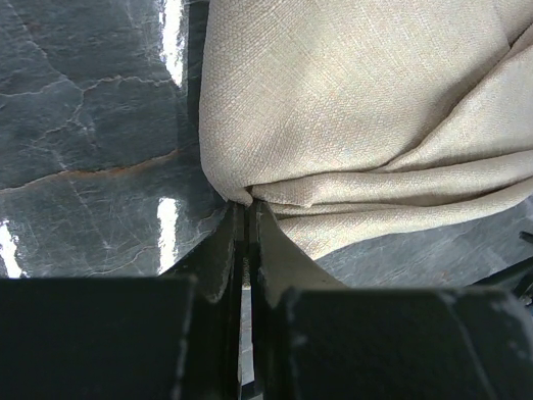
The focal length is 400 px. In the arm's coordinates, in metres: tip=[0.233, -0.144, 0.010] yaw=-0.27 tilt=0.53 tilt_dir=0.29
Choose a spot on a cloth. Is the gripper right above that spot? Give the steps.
Cloth: pixel (388, 72)
Spot straight below the gripper: (242, 198)
Offset right in the image ≈ 0.059 m
Offset up in the image ≈ 0.041 m
Image right, in the arm's axes = (cos(yaw), sin(yaw)) = (cos(-0.27), sin(-0.27)) = (0.964, -0.267)
Image up, in the arm's axes = (-sin(yaw), cos(yaw)) = (0.267, 0.964)
Move = offset right · image right + offset up · image up = 0.059 · (0.964, -0.267) + 0.041 · (0.267, 0.964) = (0.068, 0.024) m
Goal = tip + move = (0.233, -0.144) + (0.068, 0.024) = (0.301, -0.120) m
Distance to move = √(0.068² + 0.024²) = 0.072 m
Lined up (within 0.02 m)? 0.072 ≥ 0.02, so no
